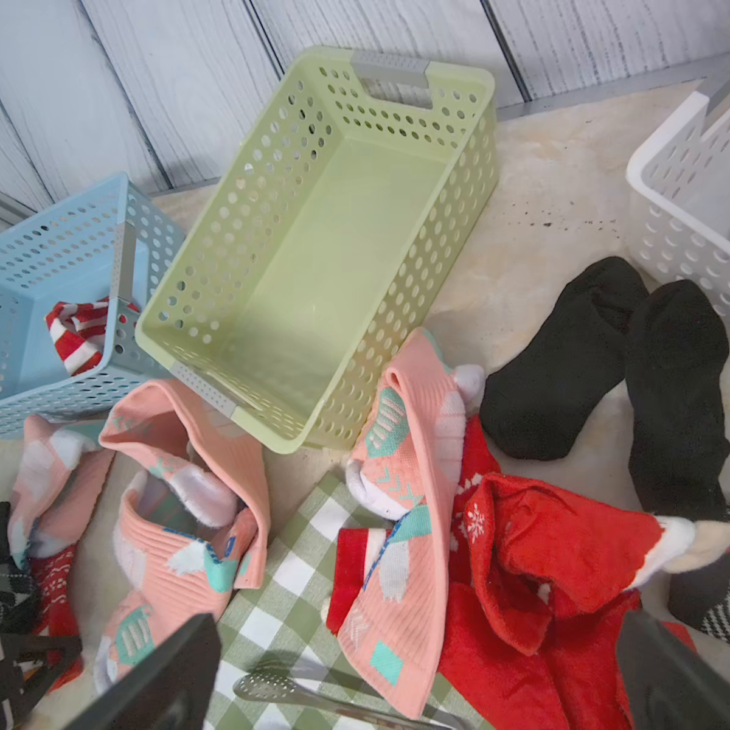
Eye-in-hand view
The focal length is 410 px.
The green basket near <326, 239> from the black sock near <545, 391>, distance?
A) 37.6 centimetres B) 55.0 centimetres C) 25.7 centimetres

C)

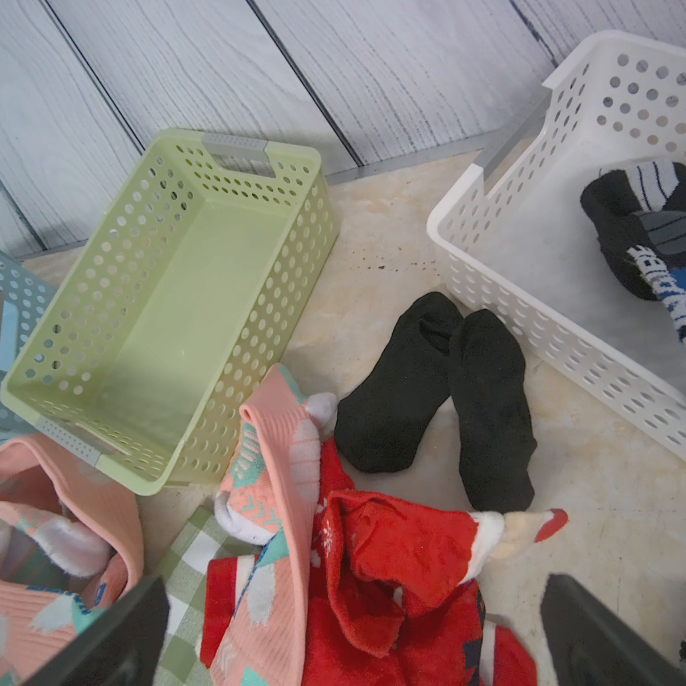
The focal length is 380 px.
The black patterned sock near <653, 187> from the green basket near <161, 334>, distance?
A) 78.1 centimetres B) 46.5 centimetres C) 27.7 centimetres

B)

